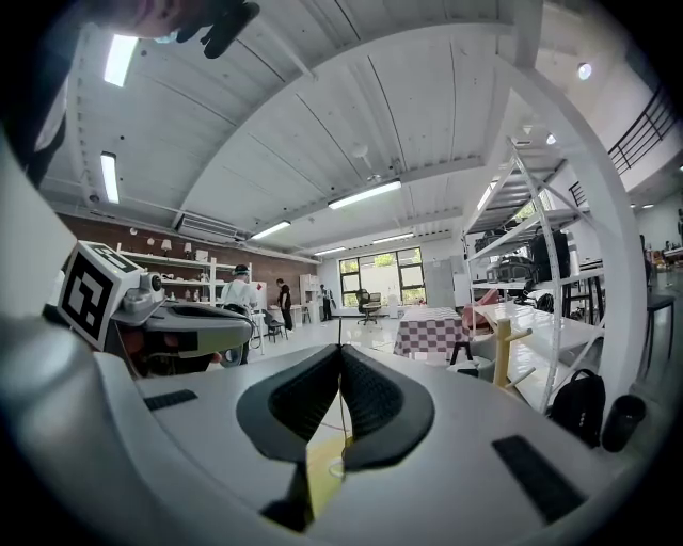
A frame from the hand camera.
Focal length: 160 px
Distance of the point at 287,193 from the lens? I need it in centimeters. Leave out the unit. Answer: 268.4
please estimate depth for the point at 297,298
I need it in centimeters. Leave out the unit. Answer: 574.3
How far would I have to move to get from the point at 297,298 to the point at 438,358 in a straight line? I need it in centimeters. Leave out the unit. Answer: 483.4
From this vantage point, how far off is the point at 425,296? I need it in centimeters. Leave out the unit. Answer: 517.7
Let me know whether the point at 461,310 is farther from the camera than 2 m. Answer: Yes
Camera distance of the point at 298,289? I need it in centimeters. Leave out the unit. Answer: 583.8
